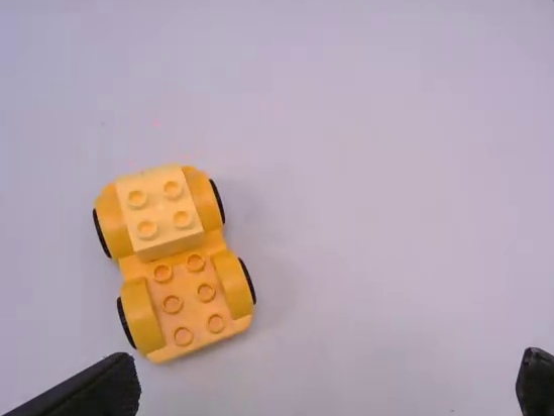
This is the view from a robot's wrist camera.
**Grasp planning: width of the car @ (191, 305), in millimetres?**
It's about 51 millimetres across.

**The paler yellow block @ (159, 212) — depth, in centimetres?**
Depth: 18.3 centimetres.

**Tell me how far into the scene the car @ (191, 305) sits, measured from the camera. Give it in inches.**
7.4 inches, roughly.

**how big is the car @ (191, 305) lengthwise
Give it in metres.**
0.088 metres, roughly.

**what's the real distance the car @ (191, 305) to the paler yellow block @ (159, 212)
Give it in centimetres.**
About 4.6 centimetres apart.

